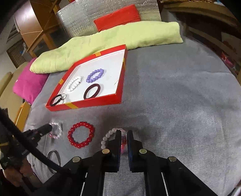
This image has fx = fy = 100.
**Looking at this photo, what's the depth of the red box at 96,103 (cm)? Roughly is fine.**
20cm

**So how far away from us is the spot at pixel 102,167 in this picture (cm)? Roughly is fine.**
6cm

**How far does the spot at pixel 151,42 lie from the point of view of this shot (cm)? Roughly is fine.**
33cm

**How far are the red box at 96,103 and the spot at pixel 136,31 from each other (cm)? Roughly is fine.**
35cm

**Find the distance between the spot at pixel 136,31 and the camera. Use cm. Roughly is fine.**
33cm

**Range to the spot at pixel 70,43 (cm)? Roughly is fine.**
56cm

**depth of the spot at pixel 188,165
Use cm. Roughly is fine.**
9cm

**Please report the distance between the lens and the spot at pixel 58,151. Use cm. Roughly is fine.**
16cm

